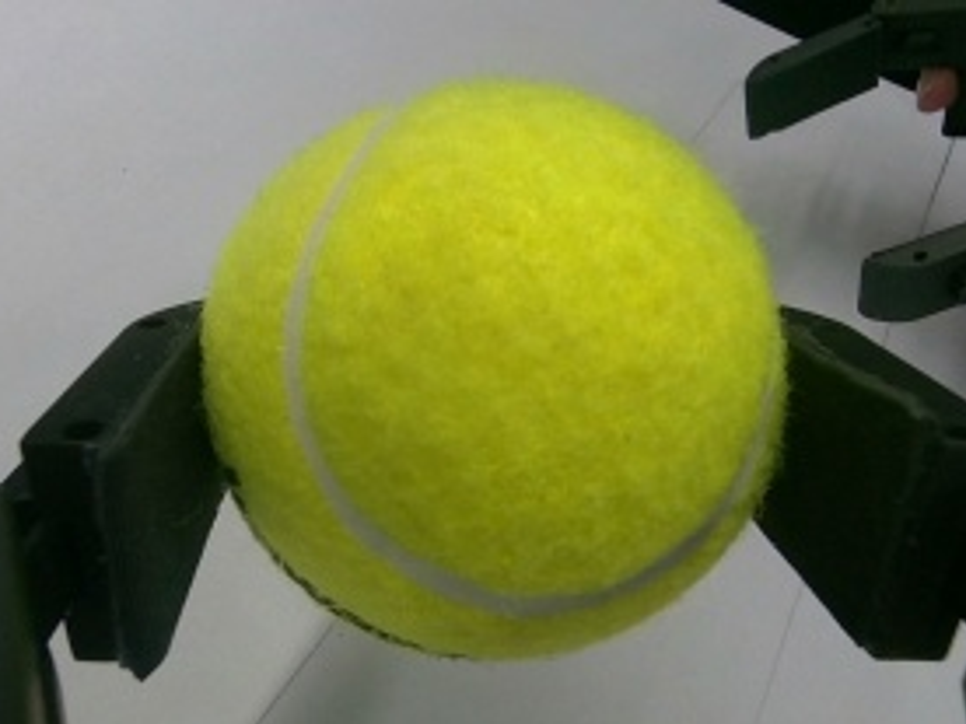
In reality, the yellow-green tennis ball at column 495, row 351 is 0.065 meters wide.
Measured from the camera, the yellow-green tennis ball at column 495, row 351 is 0.074 meters away.
